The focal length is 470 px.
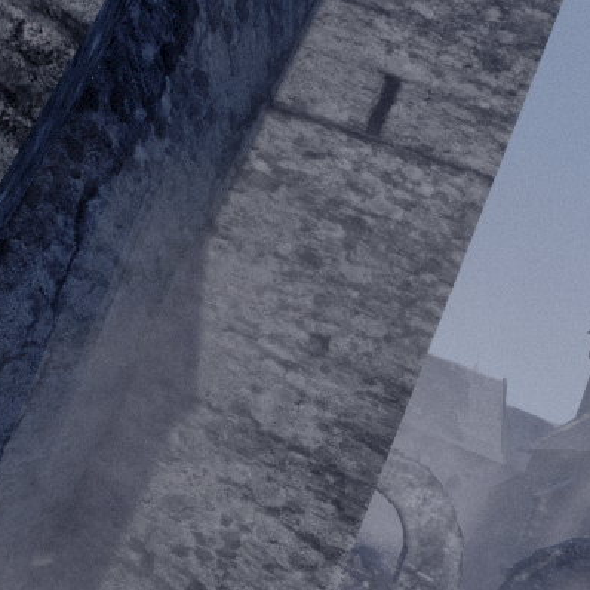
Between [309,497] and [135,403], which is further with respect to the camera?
[135,403]

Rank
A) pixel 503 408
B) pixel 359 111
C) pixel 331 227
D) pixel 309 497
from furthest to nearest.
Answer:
pixel 503 408, pixel 359 111, pixel 331 227, pixel 309 497

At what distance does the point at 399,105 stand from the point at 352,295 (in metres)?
2.21

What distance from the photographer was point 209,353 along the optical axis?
4.63m

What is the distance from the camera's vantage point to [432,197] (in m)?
5.05

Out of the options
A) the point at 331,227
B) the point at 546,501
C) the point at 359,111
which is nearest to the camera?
the point at 331,227

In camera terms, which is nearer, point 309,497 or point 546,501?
point 309,497

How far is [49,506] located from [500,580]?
18.1 metres

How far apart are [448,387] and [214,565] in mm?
31987

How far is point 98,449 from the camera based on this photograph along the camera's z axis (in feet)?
14.0

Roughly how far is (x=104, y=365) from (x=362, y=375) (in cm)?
233

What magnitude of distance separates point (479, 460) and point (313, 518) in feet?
95.8

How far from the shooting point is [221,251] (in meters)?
4.95

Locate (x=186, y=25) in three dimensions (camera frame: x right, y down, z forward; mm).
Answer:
(-731, -1771, 3366)

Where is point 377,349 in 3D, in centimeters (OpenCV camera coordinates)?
(80, 55, 459)

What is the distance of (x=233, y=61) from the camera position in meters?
4.24

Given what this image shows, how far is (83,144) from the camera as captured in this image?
9.11 ft

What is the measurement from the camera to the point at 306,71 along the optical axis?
18.3 feet

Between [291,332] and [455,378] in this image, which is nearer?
[291,332]

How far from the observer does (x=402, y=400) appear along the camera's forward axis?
4422 millimetres

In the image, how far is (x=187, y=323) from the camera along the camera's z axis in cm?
473

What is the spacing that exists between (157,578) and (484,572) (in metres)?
21.5

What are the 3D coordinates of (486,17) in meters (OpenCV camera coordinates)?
(2.14, -3.06, 5.70)
